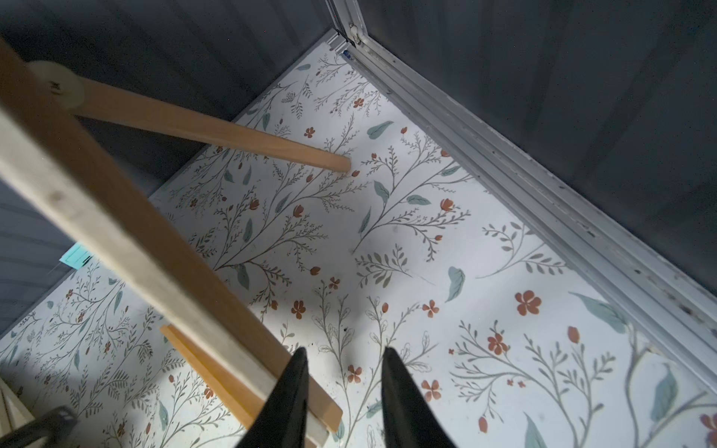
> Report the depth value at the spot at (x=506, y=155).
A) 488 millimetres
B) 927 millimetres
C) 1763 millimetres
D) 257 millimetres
D)
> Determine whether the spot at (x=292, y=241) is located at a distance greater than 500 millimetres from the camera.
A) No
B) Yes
A)
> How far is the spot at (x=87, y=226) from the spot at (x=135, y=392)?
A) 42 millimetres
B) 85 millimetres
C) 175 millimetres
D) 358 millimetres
D)
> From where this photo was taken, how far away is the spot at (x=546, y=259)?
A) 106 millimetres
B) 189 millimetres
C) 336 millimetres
B)
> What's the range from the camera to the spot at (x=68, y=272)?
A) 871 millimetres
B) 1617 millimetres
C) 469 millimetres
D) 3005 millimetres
C)
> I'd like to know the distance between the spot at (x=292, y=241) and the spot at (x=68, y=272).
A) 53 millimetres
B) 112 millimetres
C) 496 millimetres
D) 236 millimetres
C)
